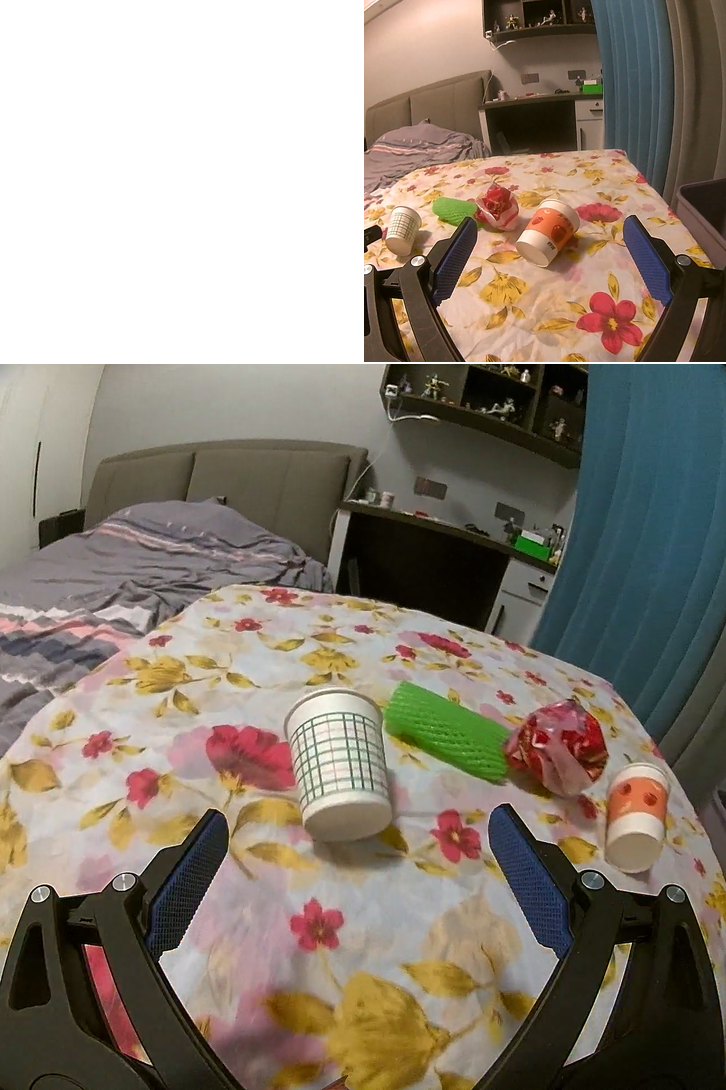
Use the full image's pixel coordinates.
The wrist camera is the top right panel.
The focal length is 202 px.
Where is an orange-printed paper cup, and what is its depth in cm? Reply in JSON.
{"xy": [548, 236], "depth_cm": 24.9}
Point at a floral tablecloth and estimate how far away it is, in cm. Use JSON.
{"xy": [550, 311], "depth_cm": 19.1}
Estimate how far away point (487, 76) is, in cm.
171.1
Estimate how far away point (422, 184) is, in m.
0.550
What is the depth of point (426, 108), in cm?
169.8
